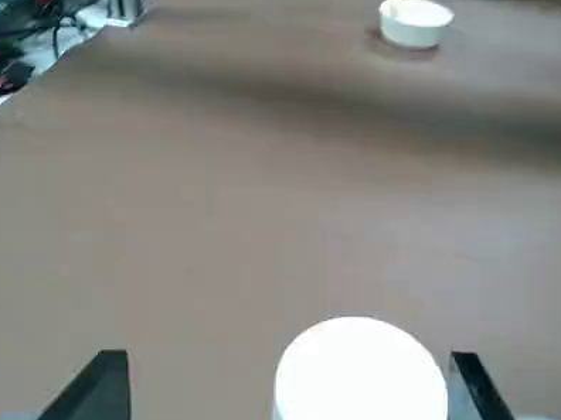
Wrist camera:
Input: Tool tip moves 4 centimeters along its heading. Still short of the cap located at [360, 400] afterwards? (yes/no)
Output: no
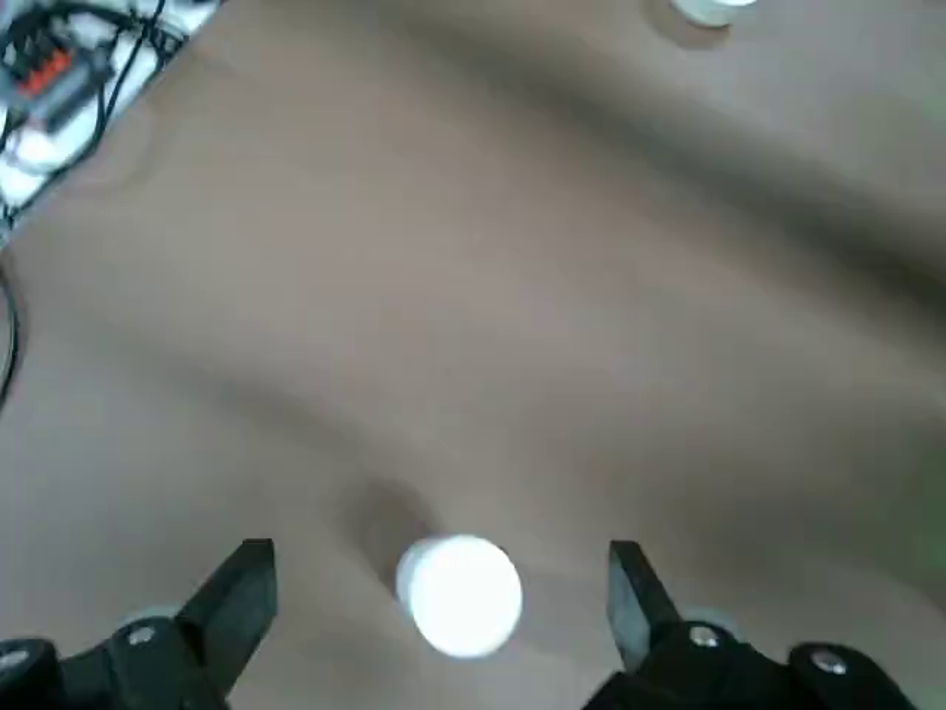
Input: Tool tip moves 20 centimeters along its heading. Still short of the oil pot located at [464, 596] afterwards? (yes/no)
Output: no
